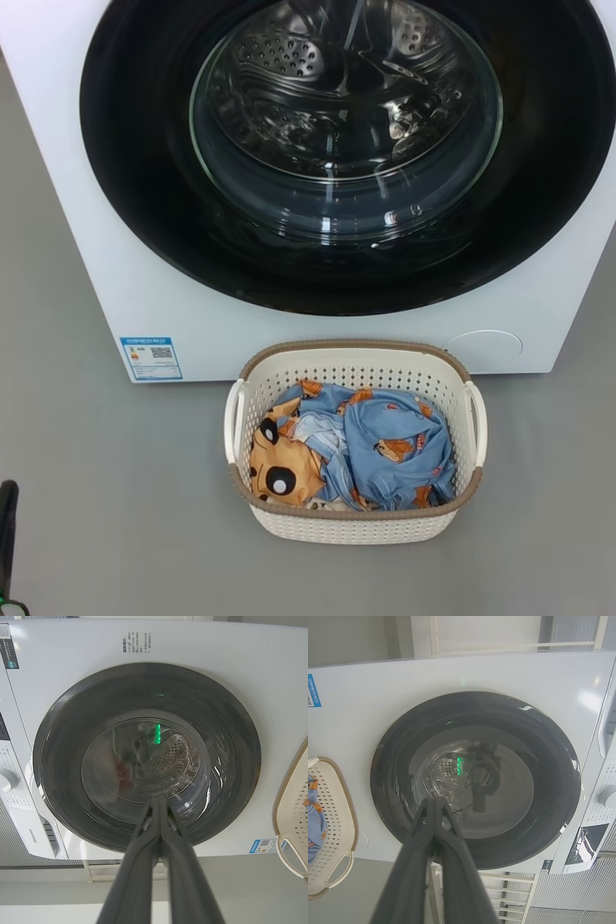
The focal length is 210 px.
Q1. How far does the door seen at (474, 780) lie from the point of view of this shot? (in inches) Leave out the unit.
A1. 21.2

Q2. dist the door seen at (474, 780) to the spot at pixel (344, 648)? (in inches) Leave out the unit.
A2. 25.4

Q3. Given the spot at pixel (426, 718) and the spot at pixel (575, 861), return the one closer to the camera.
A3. spot at pixel (426, 718)

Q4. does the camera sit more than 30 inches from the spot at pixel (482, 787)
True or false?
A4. False

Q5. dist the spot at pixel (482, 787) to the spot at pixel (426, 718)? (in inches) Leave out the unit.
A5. 9.3

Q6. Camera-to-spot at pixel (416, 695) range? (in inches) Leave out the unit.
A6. 16.0

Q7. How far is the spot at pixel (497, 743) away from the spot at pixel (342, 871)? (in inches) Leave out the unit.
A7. 18.6

